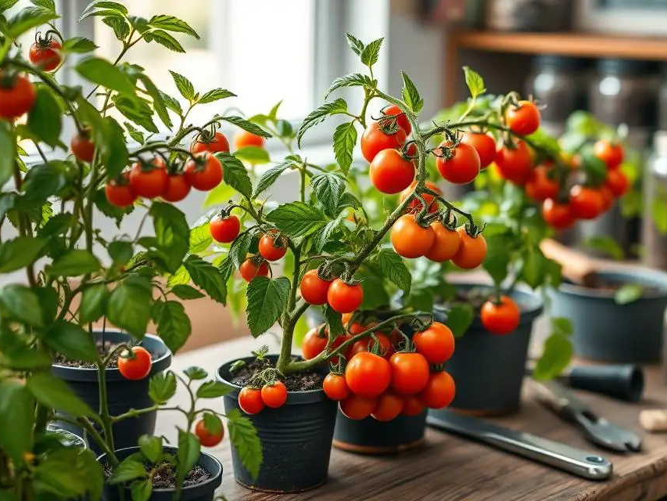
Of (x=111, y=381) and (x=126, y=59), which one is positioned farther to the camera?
(x=126, y=59)

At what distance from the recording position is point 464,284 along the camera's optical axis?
56.5 inches

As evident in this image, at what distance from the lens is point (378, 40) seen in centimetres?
97

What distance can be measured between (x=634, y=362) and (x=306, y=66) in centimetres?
85

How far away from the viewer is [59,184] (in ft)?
2.56

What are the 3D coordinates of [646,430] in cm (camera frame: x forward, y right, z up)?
(129, 38, -22)

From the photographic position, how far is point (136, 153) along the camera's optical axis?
821 mm

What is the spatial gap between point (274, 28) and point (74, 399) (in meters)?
1.40

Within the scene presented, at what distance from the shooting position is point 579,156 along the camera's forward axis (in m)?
1.46

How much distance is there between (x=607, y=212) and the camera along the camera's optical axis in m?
2.00

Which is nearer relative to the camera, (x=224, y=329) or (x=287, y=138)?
(x=287, y=138)

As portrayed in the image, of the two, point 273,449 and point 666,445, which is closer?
point 273,449

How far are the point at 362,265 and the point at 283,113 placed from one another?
3.04 ft

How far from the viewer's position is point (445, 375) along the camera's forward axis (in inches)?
41.5

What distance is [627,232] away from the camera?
203cm

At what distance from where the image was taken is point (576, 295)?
62.0 inches

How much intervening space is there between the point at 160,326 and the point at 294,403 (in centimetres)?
24

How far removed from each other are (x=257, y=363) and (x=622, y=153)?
625 mm

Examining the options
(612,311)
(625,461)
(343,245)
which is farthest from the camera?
(612,311)

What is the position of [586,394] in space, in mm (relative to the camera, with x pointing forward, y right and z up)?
(1423, 337, -193)

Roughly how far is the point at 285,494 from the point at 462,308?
322 mm

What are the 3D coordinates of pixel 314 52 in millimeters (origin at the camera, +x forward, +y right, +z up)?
(2030, -36, 375)

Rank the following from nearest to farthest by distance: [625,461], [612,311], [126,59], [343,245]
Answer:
[343,245] → [625,461] → [612,311] → [126,59]
